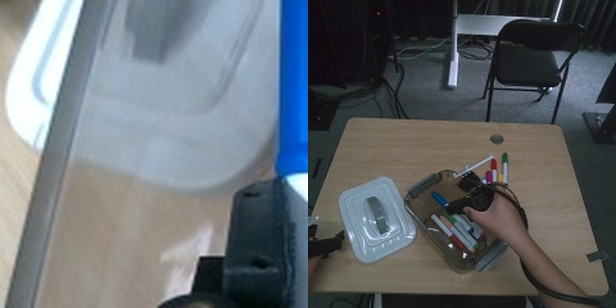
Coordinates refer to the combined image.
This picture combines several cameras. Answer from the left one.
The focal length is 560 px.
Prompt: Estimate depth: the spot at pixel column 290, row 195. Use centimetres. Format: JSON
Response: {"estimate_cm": 9.8}

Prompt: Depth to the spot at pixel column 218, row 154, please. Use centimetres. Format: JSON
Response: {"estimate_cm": 26.6}

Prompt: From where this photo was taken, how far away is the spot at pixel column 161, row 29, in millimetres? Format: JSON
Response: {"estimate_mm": 185}

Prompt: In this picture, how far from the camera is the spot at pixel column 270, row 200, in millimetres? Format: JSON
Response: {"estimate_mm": 94}

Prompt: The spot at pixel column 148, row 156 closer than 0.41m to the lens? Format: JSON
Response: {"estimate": true}

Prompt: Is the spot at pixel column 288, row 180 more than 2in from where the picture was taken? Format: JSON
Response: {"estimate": true}

